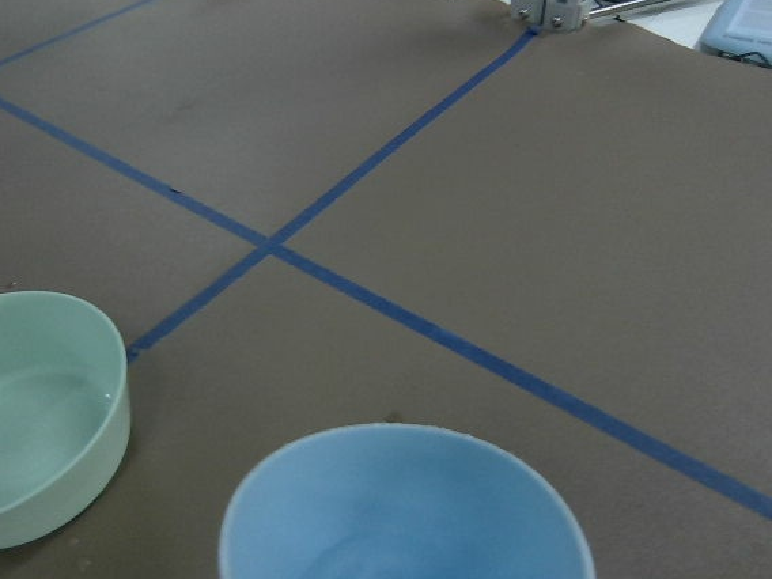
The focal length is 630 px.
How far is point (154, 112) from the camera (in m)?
0.509
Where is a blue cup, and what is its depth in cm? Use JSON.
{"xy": [378, 521], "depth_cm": 16.6}
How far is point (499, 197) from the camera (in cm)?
40.4
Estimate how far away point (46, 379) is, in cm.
31.3
